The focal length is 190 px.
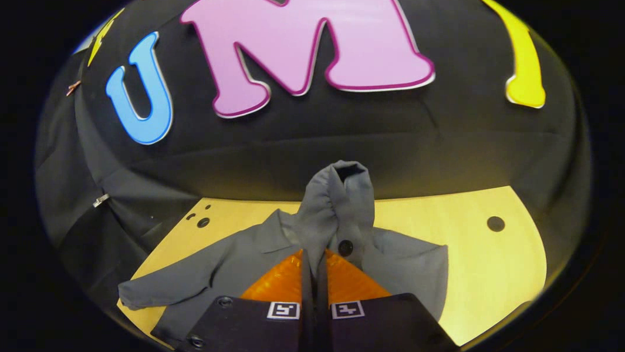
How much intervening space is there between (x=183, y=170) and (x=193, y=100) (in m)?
0.295

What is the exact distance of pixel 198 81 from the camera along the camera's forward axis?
0.264 meters

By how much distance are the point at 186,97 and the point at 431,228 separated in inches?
24.09

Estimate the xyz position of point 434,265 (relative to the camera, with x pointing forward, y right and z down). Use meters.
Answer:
(0.260, 0.229, 0.193)

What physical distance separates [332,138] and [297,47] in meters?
0.187

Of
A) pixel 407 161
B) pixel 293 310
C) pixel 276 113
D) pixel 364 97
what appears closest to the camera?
pixel 293 310

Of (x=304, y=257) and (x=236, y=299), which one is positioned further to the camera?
(x=304, y=257)

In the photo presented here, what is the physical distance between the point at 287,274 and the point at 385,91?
0.282 metres

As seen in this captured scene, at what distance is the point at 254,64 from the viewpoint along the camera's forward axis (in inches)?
9.18

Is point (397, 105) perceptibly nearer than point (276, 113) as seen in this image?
Yes

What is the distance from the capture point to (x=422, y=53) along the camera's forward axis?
6.98 inches

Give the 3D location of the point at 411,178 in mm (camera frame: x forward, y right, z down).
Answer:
(386, 226, 9)

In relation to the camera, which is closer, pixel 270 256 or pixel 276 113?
pixel 276 113

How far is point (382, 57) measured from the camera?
7.84 inches

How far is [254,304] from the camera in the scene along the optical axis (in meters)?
0.068

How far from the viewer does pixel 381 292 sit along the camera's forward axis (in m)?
0.082

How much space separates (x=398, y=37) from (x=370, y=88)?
10.4 cm

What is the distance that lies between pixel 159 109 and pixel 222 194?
0.374 m

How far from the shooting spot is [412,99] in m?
0.240

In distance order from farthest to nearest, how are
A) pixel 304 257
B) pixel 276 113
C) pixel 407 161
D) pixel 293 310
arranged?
pixel 407 161
pixel 276 113
pixel 304 257
pixel 293 310

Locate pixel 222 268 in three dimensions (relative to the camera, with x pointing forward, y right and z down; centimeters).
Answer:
(36.7, -21.8, 25.8)

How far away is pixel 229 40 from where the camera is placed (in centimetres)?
20.2

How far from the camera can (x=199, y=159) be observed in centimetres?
42.9
